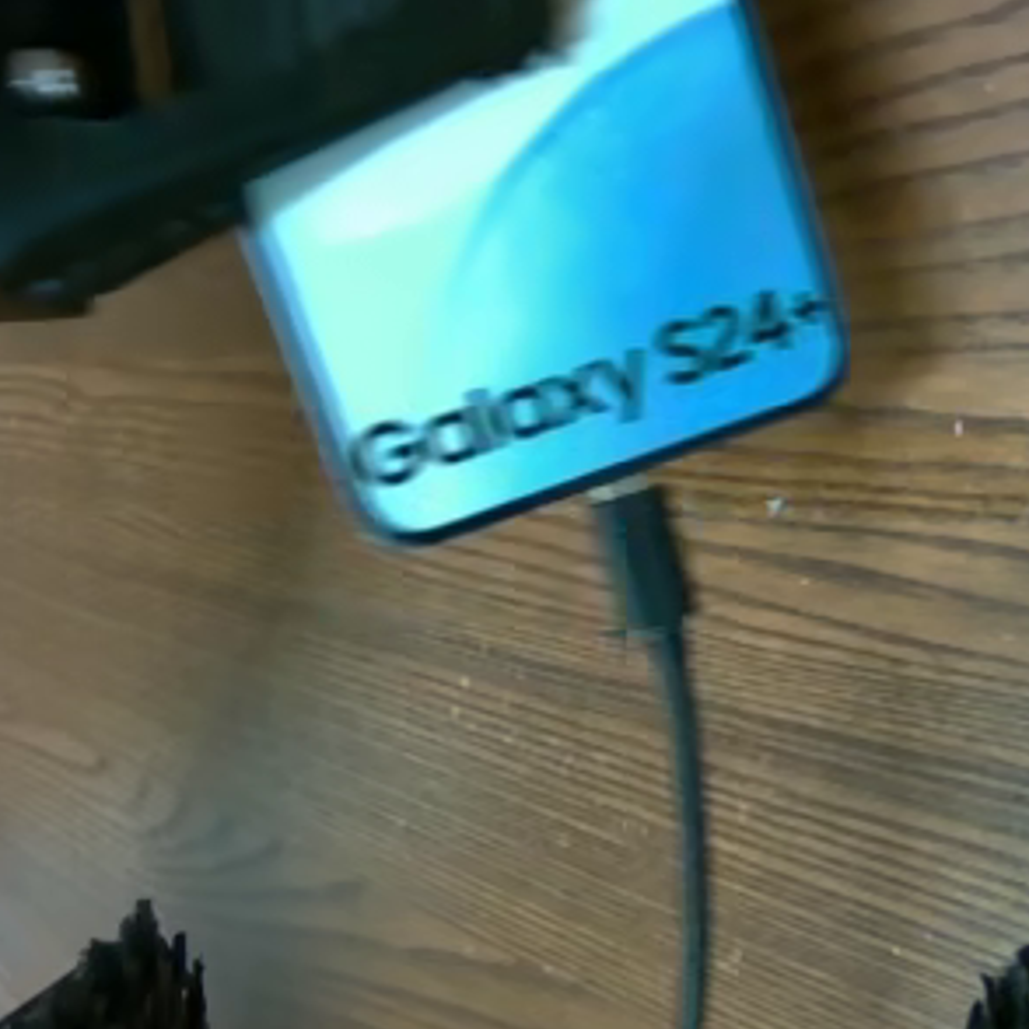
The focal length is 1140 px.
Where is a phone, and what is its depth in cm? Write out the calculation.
Location: (537, 260)
Edge pixels: (284, 341), (793, 144)
Apparent size = sqrt((793 - 284)^2 + (341 - 144)^2) = 546 px
Physical size ≈ 7.6 cm
Depth = focal length * physical size / apparent size = 1140 * 7.6 / 546 = 15.9 cm
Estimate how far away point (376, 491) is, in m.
0.160
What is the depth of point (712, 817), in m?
0.253
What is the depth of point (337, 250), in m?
0.154
